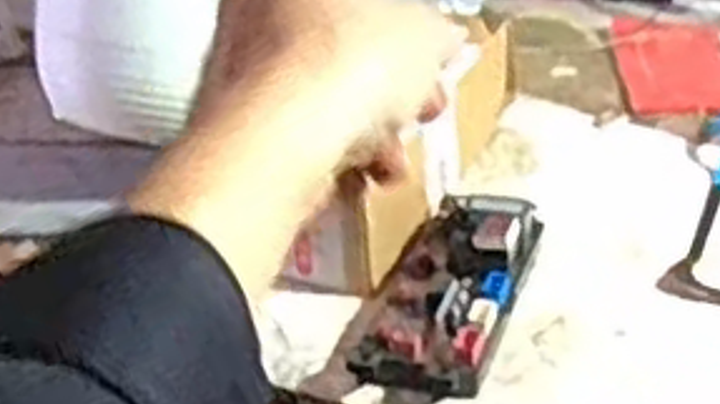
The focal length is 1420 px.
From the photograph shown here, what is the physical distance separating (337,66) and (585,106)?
457mm

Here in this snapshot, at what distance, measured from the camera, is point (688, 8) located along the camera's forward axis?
960 mm

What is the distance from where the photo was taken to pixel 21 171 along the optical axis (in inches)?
32.17

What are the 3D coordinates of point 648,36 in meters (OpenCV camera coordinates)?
(0.179, -0.103, 0.917)

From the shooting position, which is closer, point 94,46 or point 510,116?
point 94,46

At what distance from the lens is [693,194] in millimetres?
736

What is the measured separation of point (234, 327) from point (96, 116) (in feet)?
1.398

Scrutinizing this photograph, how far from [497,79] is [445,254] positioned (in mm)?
172

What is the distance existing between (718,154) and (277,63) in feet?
1.384

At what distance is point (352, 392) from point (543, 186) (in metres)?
0.203

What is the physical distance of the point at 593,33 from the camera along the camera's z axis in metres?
0.935

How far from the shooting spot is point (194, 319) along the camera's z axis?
327 mm

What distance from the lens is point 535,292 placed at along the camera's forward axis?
666 mm

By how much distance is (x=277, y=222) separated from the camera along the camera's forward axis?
1.253ft

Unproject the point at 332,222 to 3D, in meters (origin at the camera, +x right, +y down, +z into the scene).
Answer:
(-0.013, 0.009, 0.663)

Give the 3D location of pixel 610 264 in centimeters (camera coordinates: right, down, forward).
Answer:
(11.7, 3.0, 68.3)

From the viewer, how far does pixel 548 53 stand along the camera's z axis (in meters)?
0.919

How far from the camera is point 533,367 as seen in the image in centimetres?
61.5

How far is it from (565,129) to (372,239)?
17.0cm
